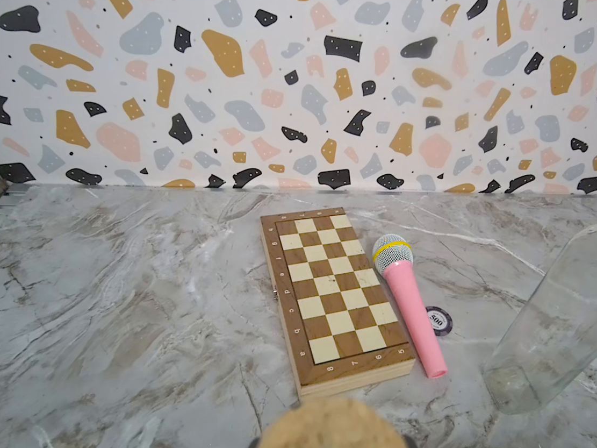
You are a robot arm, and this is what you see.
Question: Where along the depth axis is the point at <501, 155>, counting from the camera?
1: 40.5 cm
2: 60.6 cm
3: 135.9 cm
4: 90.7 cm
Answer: 2

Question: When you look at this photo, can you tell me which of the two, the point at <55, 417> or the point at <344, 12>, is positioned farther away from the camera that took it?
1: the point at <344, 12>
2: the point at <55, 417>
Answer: 1

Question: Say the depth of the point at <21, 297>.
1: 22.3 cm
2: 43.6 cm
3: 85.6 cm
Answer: 2

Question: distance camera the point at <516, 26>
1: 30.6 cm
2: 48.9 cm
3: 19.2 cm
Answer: 2

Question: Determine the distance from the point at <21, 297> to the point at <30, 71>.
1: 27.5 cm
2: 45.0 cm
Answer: 1

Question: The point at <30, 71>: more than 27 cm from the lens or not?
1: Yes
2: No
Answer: 1

